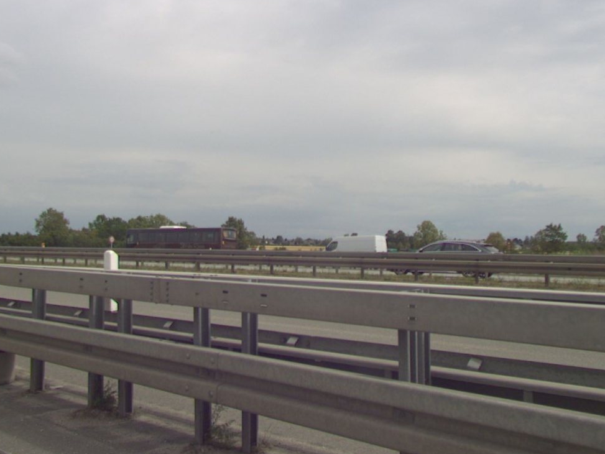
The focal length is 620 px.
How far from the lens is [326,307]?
43.2 feet

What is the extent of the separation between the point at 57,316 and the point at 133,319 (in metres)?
1.75

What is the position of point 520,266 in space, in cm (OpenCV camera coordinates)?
(623, 109, 1826)

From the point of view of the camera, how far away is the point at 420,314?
1204 cm

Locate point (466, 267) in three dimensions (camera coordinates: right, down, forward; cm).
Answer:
(495, 118, 1918)

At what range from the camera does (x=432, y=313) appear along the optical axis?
1211 cm

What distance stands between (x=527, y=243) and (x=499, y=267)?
18.3 ft

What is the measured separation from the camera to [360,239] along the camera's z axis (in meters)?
47.0

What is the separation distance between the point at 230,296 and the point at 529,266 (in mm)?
8671

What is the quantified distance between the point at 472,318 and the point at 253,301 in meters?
5.13

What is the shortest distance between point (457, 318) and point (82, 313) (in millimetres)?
7227

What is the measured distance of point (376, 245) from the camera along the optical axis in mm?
46254

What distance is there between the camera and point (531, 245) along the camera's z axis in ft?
76.6

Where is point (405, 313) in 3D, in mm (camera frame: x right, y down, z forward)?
(1979, 1628, 12187)

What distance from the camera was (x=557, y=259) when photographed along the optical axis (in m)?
18.0

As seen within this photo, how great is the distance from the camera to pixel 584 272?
17329mm

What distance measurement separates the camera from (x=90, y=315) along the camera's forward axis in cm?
1170

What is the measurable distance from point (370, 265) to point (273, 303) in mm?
7676
